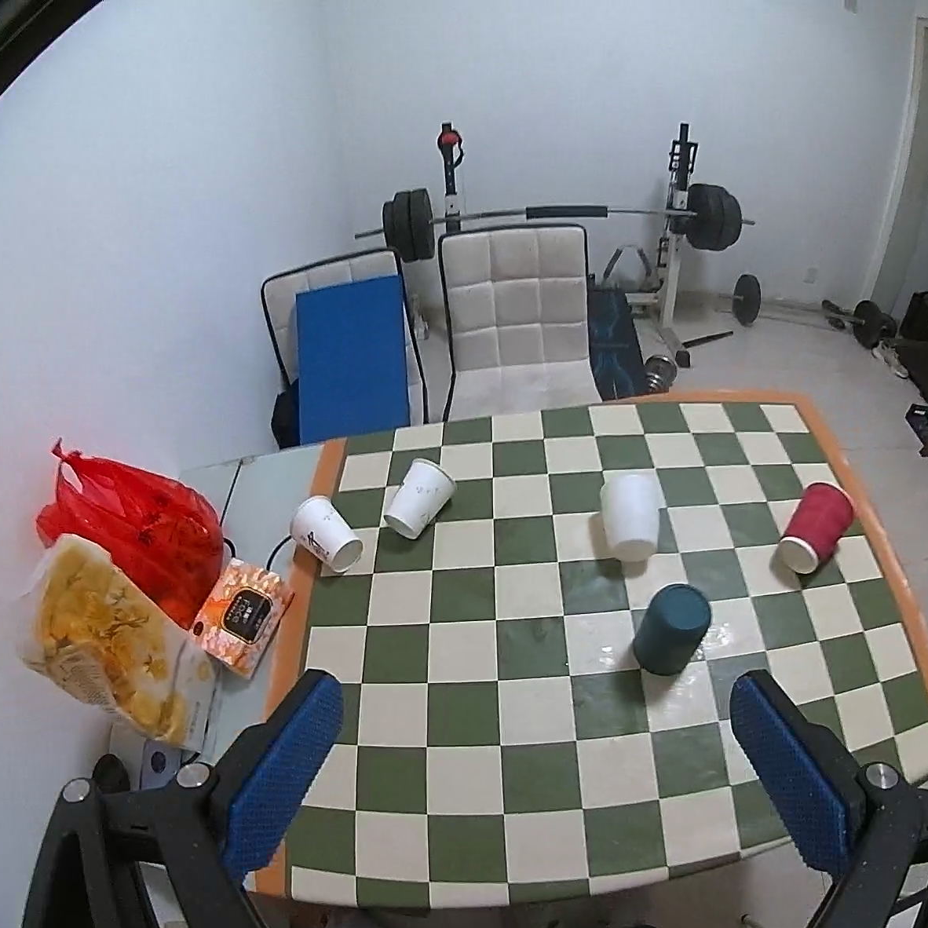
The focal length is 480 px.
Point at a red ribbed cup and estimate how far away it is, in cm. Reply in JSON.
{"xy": [816, 527], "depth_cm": 54.5}
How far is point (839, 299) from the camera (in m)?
2.378
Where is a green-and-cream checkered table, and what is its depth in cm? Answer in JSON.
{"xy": [453, 754], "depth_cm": 46.7}
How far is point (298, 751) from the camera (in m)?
0.085
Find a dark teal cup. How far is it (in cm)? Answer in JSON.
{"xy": [671, 630], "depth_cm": 44.1}
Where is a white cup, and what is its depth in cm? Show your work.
Position in the image: (630, 516)
Edges: (630, 473), (630, 561)
Size in the image = 561 - 473 = 88 px
Actual size ≈ 11.0 cm
Distance from the camera = focal length · actual size / size in the image = 480 · 11.0 / 88 = 60.0 cm
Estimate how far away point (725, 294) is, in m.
2.376
